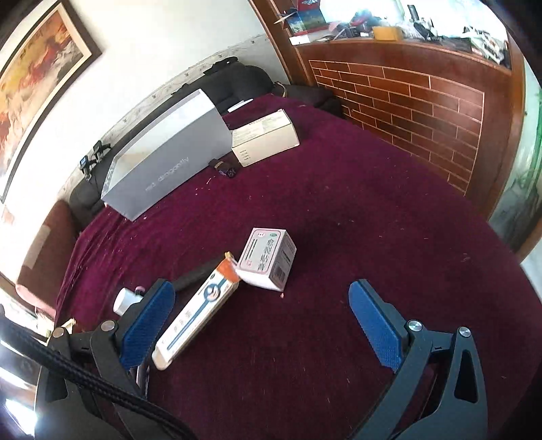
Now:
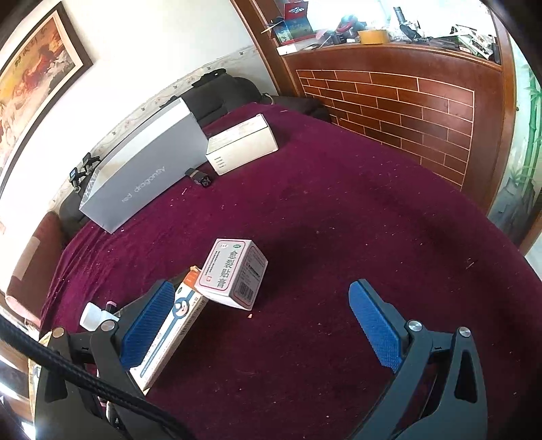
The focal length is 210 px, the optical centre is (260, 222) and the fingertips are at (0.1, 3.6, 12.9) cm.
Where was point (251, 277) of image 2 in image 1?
[285, 261]
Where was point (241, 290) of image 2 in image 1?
[277, 273]
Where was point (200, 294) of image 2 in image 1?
[233, 280]
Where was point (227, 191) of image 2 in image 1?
[252, 183]
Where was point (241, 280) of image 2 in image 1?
[277, 264]
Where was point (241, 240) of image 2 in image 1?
[277, 230]
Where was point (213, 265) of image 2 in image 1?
[252, 251]
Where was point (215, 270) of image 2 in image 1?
[255, 256]
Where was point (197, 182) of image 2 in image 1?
[222, 173]
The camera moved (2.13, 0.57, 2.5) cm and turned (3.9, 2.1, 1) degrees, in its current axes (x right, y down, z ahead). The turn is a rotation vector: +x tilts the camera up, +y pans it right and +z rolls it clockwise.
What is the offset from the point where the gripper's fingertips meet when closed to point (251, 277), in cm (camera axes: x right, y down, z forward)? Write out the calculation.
Same point in image 1: (285, 261)
Lens distortion: small
With the camera's turn undone = (285, 261) rotated by (-3.9, -2.1, -1) degrees = (278, 275)
Disparity in x = 278 - 251 = 27 px
Pixels from centre = 278 - 260 = 18 px
Depth = (focal length × move right - pixels from centre × move ahead) / disparity = (210 × 2.13 - 18 × 2.5) / 27 = (447.3 - 45) / 27 = 402.3 / 27 = 14.9 cm
Right of the camera = (x - centre x) × depth / focal length = (251 - 260) × 14.9 / 210 = -0.6 cm
Down from the camera = (y - centre y) × depth / focal length = (277 - 222) × 14.9 / 210 = 3.9 cm
From the fingertips = (right, down, depth) - fingertips = (-0.6, 3.9, 14.9) - (0.1, 3.6, 12.9) = (-0.7, 0.3, 2.0) cm
If I closed now, would that point be between the fingertips? no
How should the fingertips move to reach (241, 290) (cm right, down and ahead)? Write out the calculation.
Same point in image 1: (277, 273)
Lens distortion: small
With the camera's turn undone = (277, 273) rotated by (-3.9, -2.1, -1) degrees = (271, 288)
Disparity in x = 271 - 241 = 30 px
Pixels from centre = 271 - 260 = 11 px
Depth = (focal length × move right - pixels from centre × move ahead) / disparity = (210 × 2.13 - 11 × 2.5) / 30 = (447.3 - 27.5) / 30 = 419.8 / 30 = 14.0 cm
Right of the camera ≈ -1.3 cm
Down from the camera ≈ 4.8 cm
From the fingertips = (right, down, depth) - fingertips = (-1.3, 4.8, 14.0) - (0.1, 3.6, 12.9) = (-1.4, 1.2, 1.1) cm
If I closed now, would that point be between the fingertips? maybe
